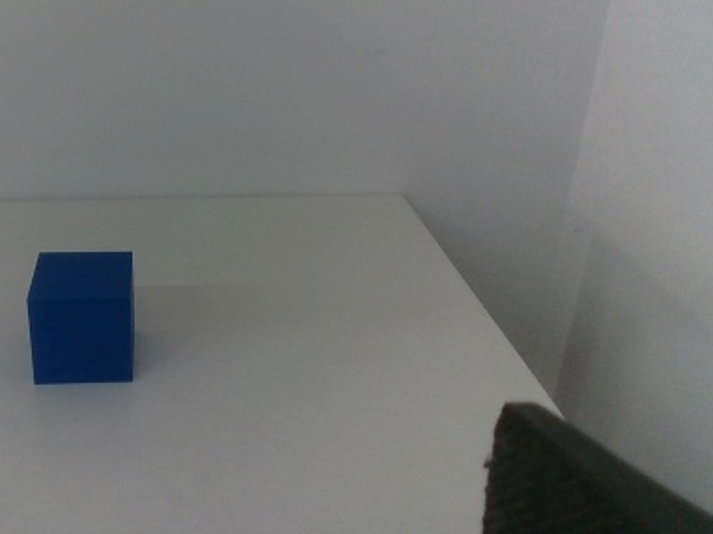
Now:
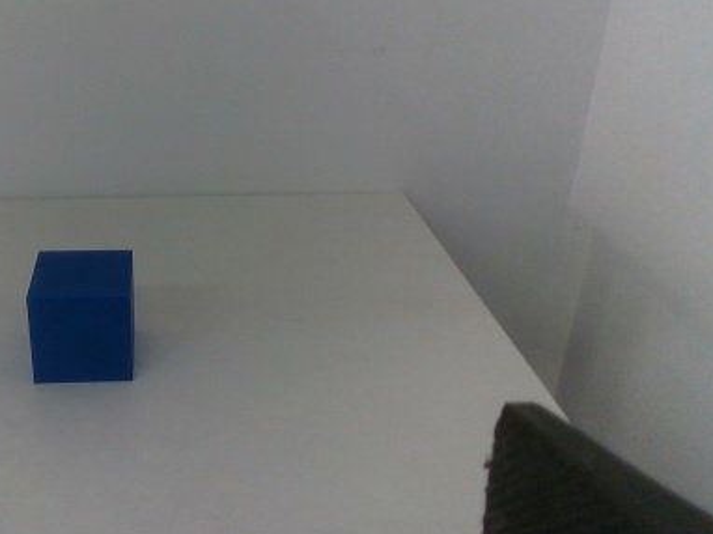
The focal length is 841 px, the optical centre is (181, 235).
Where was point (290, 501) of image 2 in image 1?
[289, 501]
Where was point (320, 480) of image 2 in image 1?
[319, 481]
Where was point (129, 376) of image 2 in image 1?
[129, 377]
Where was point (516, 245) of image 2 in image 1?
[514, 247]
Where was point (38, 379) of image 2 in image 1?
[38, 381]
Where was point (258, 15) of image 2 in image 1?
[257, 18]
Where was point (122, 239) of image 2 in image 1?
[122, 241]
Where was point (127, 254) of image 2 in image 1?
[127, 256]
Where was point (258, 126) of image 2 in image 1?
[257, 127]
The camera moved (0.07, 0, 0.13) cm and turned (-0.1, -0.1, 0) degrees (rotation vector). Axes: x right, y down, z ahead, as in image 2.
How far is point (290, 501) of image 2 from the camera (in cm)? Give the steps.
Match in image 1: (289, 501)
Lens distortion: small
Corrected for the turn = (289, 501) rotated by (0.1, 0.1, 0) degrees = (290, 499)
Parallax in y = 499 − 501 = -2 px, too small to triangulate
Depth ≈ 35.0 cm
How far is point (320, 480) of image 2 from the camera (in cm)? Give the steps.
Match in image 1: (319, 481)
Lens distortion: small
Corrected for the turn = (319, 481) rotated by (0.1, 0.1, 0) degrees = (320, 479)
Parallax in y = 479 − 480 = -1 px, too small to triangulate
Depth ≈ 36.0 cm
